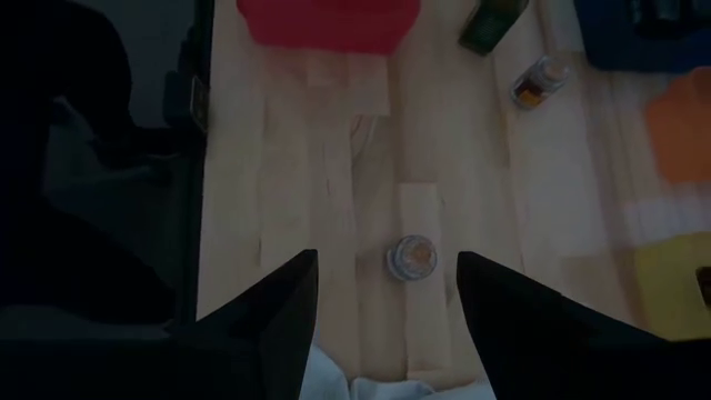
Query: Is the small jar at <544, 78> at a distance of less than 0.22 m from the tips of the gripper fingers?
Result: no
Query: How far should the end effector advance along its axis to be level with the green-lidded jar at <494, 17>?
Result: ~33.8 cm
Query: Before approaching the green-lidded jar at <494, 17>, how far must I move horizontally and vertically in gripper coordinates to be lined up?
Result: right by 13.8 cm / up by 10.7 cm
